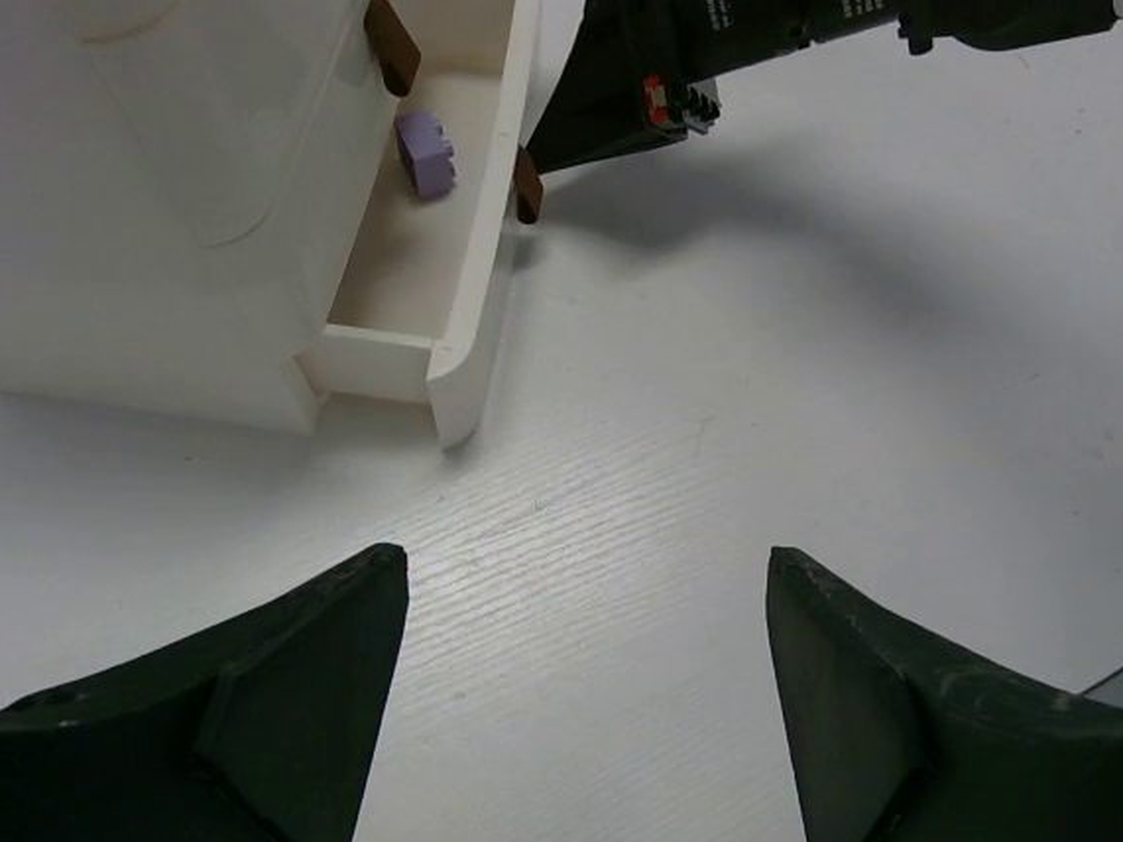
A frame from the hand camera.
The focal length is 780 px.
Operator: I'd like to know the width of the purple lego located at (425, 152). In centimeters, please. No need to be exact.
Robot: 3
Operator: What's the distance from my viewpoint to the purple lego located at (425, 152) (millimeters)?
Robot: 415
